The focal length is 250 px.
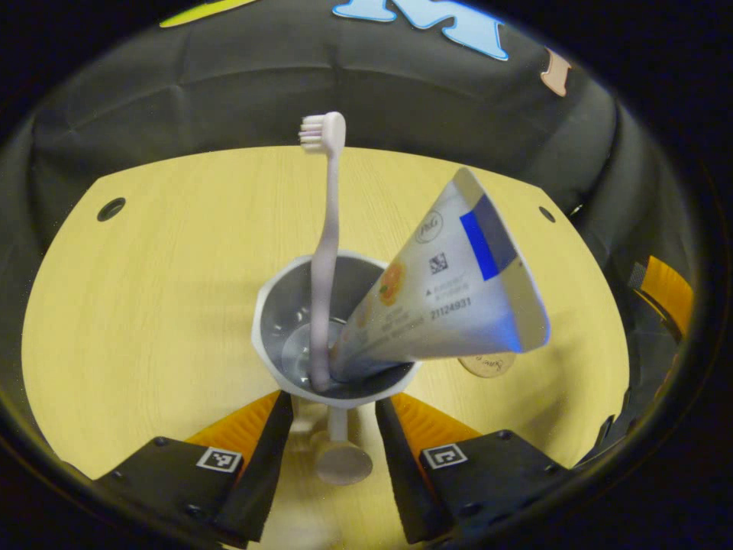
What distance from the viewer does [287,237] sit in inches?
9.22

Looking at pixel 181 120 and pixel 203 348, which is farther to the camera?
pixel 181 120

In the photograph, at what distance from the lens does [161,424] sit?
9.5 cm

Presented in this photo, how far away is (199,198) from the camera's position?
0.240 m

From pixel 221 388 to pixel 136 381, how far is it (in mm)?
80

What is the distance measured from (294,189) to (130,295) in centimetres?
24.1

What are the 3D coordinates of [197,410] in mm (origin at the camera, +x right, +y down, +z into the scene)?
(-115, 112, 115)

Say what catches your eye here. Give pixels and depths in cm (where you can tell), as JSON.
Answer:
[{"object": "white cup", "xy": [336, 325]}, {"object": "toothpaste tube", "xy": [447, 298]}, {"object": "wooden desktop", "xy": [156, 305], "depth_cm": 15.0}, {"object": "toothbrush", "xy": [324, 252]}]

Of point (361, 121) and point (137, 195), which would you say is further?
point (361, 121)

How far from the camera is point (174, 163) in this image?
0.282 m

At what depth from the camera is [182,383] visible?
0.403 feet

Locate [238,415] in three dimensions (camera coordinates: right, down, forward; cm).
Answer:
(-6.2, 8.3, 9.2)

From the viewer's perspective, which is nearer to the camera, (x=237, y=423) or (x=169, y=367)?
(x=237, y=423)

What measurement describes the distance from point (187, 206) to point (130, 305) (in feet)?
0.518

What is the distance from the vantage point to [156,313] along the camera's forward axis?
14.6 centimetres

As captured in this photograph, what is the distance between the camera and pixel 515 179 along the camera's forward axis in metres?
0.550

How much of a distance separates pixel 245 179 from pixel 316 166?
0.367 feet

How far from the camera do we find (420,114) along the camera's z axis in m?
0.417
